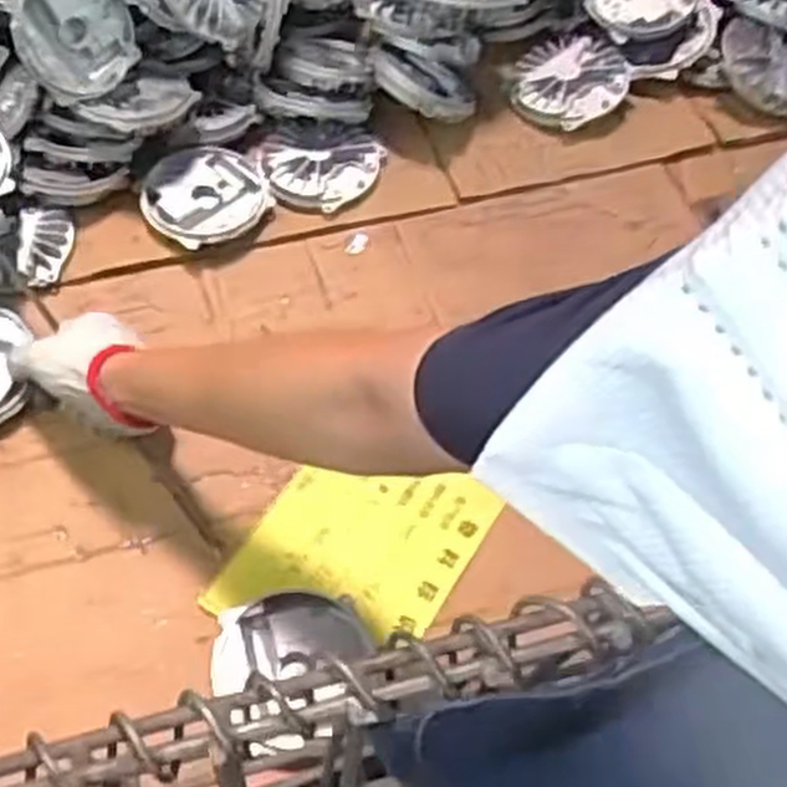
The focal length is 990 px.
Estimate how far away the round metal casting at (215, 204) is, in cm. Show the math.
Edges: (138, 201), (275, 201)
Real size ≈ 12.0 cm
Size in the image = 275 − 138 = 137 px
Distance from the camera = focal length × real size / size in the image = 990 × 12.0 / 137 = 86.7 cm
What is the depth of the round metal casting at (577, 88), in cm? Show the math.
Edges: (511, 81), (631, 81)
Real size ≈ 11.2 cm
Size in the image = 631 − 511 = 120 px
Distance from the camera = focal length × real size / size in the image = 990 × 11.2 / 120 = 92.4 cm
